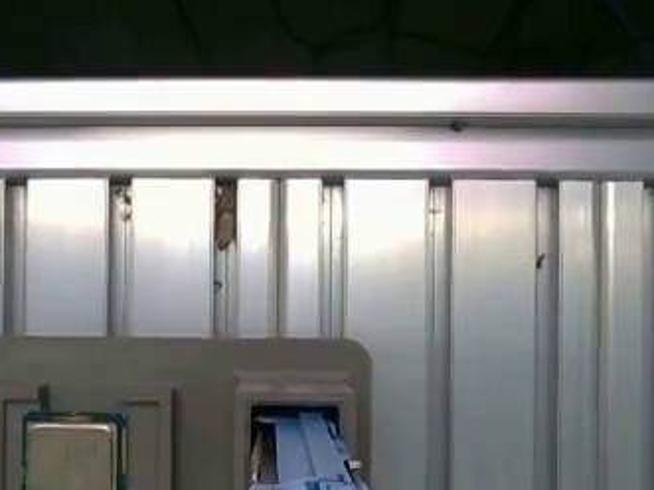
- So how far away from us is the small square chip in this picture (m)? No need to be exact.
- I'd say 0.26 metres.
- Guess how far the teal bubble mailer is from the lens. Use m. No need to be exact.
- I can't see the teal bubble mailer here.
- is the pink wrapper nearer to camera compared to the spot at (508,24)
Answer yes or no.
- I can't find the pink wrapper in this picture.
